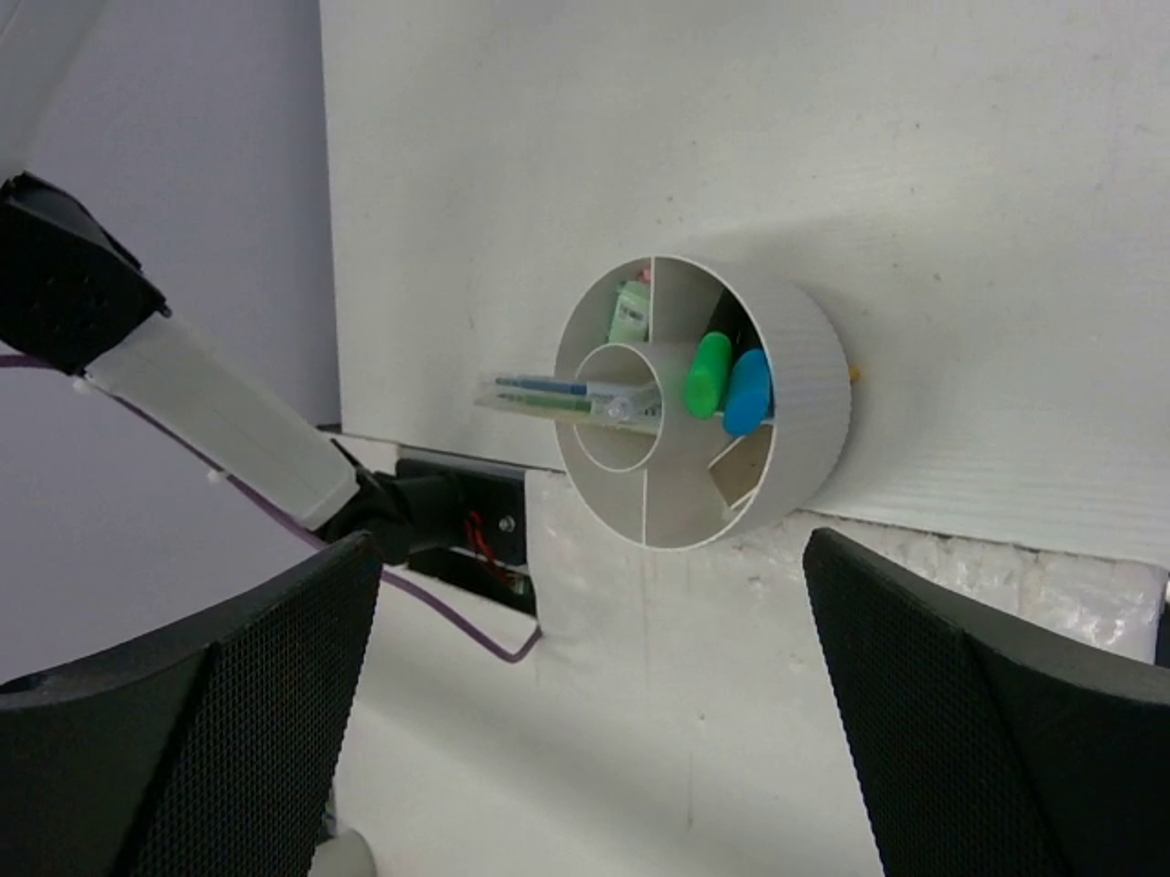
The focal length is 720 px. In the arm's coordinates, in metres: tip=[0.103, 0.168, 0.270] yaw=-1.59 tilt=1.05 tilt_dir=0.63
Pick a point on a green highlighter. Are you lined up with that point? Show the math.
Green highlighter: pixel (708, 373)
Spot straight below the gripper: (1008, 442)
Error right in the image ~ -0.084 m
Error up in the image ~ 0.031 m
Image right, in the arm's axes = (cos(yaw), sin(yaw)) = (cos(-1.59), sin(-1.59)) = (-0.019, -1.000)
Image up, in the arm's axes = (-sin(yaw), cos(yaw)) = (1.000, -0.019)
Move = error right * image right + error up * image up = -0.084 * (-0.019, -1.000) + 0.031 * (1.000, -0.019) = (0.033, 0.083) m
Goal = tip + move = (0.103, 0.168) + (0.033, 0.083) = (0.136, 0.251) m
Length of the move = sqrt(0.033**2 + 0.083**2) = 0.089 m
Lined up (within 0.02 m)? 0.089 >= 0.02, so no
